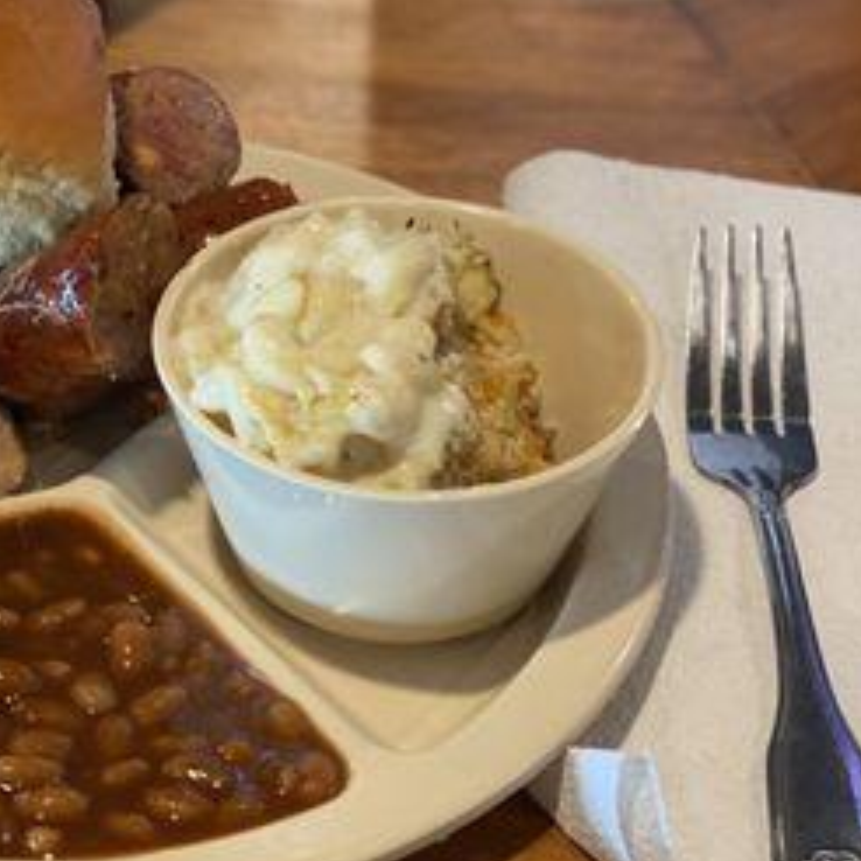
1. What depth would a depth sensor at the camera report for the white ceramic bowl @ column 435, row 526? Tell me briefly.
Depth: 63.3 centimeters.
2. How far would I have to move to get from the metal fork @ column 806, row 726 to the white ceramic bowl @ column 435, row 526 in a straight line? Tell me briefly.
Roughly 8.4 centimeters in a straight line.
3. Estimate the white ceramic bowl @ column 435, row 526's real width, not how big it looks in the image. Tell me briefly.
The white ceramic bowl @ column 435, row 526: about 9.2 centimeters.
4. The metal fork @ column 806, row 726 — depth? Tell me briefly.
Roughly 64.8 centimeters from the viewpoint.
